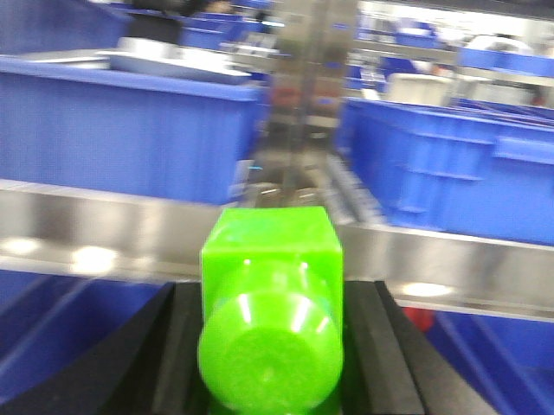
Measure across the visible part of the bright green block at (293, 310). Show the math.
True size ≈ 3.1 cm
Endpoints: (202, 310), (343, 310)
Size in pixels = 343 − 202 = 141 px
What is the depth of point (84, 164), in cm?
53.4
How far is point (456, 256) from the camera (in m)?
0.54
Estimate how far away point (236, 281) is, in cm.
9.2
